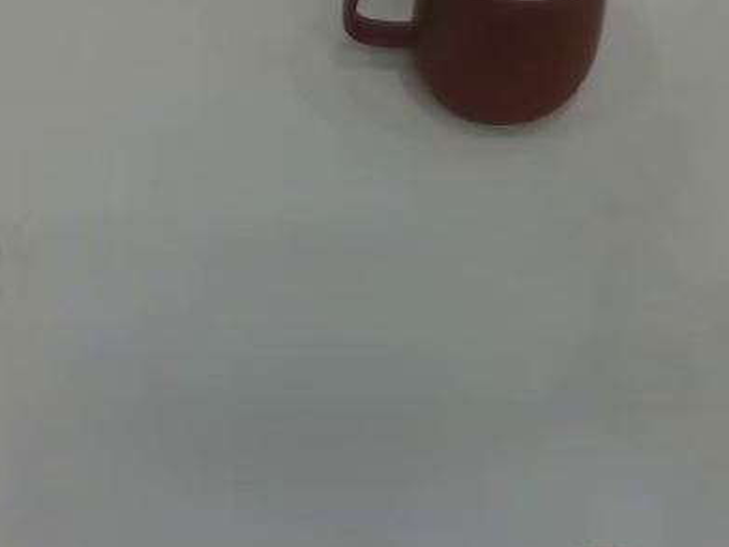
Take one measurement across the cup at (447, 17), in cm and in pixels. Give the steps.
Physical span ≈ 13.2 cm
Endpoints: (343, 17), (602, 17)
Span in pixels = 602 − 343 = 259 px
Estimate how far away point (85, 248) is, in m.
0.54
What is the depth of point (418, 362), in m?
0.52
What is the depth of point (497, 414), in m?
0.51
